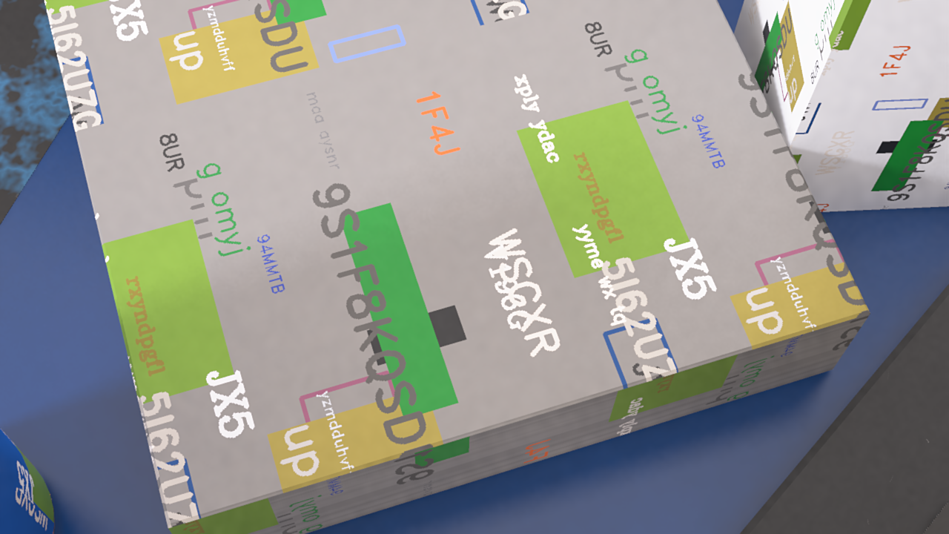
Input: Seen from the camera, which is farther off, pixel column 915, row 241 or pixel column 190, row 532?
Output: It's pixel column 915, row 241.
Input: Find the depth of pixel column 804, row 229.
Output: Maybe 0.373 m.
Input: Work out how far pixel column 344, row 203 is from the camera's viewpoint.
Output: Its depth is about 0.375 m.
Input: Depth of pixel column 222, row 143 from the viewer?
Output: Approximately 0.382 m.
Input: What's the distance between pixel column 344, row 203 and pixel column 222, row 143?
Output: They're about 0.039 m apart.
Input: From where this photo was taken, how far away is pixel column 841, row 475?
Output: Around 0.375 m.
